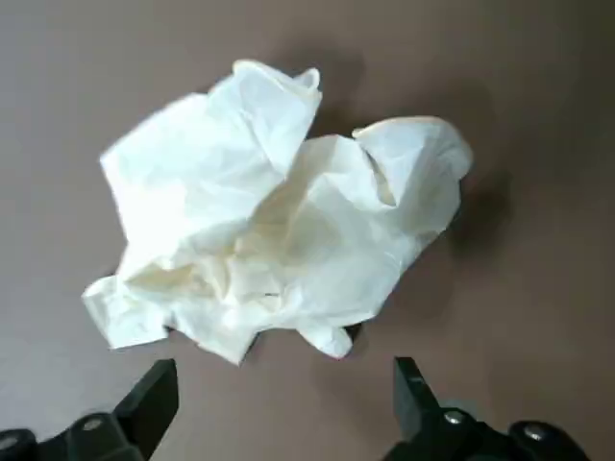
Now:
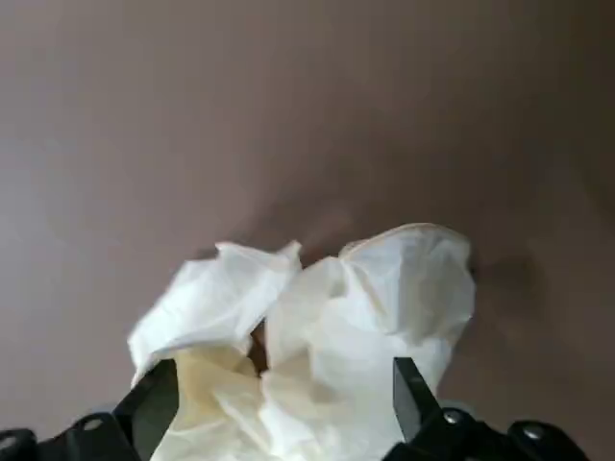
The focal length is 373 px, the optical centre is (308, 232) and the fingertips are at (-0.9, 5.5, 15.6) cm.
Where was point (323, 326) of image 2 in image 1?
[312, 195]
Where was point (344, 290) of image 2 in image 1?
[347, 167]
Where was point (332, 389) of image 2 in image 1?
[305, 251]
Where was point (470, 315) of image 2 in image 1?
[445, 227]
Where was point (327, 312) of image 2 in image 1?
[321, 184]
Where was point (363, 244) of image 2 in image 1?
[389, 121]
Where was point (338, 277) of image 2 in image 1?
[344, 154]
